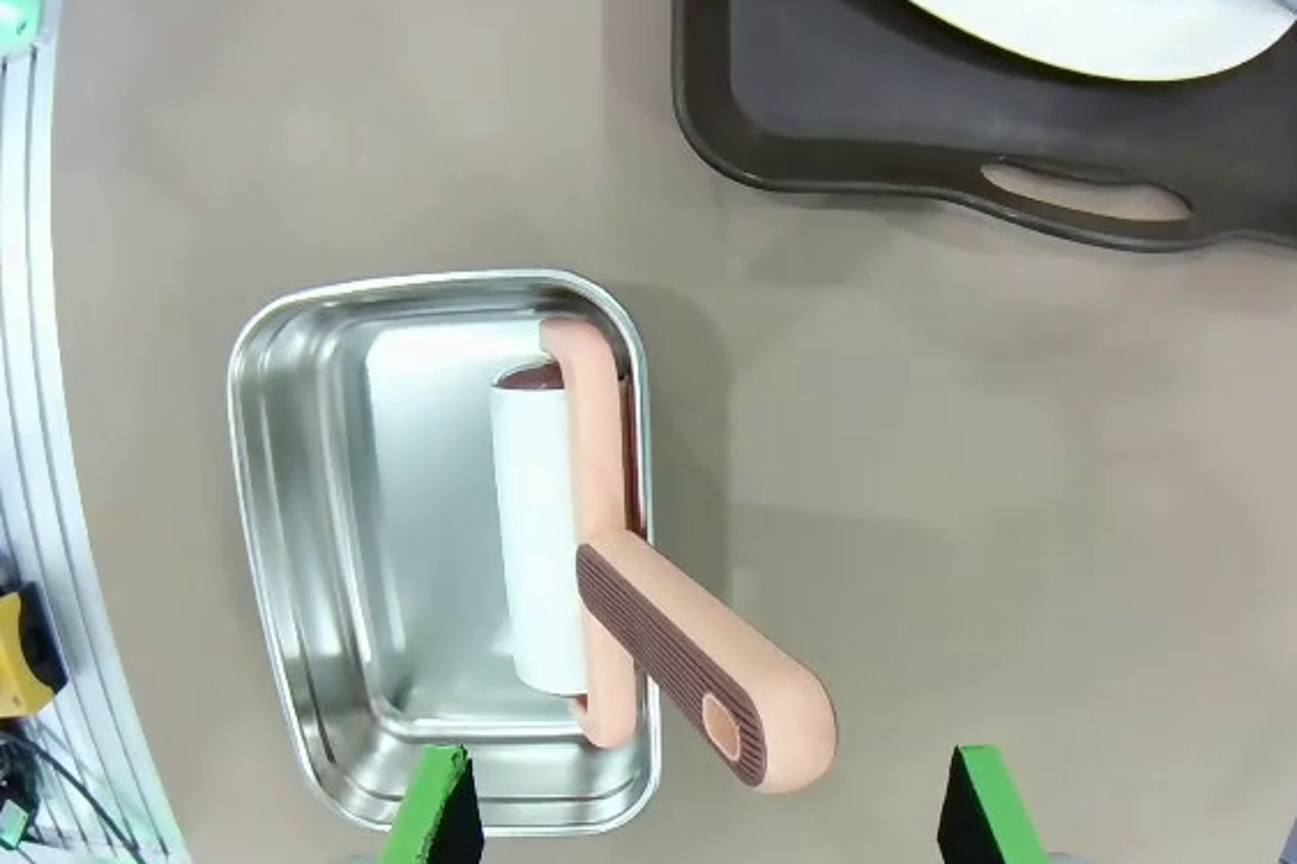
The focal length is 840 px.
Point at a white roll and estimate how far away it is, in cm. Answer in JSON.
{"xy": [528, 402], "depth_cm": 23.7}
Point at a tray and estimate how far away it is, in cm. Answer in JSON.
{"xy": [809, 91], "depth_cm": 25.0}
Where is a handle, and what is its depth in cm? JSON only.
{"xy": [749, 696], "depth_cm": 15.1}
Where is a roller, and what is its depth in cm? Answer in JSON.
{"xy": [600, 604], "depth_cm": 22.6}
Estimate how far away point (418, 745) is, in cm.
31.1
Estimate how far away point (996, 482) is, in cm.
30.4
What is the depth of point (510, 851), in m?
0.344
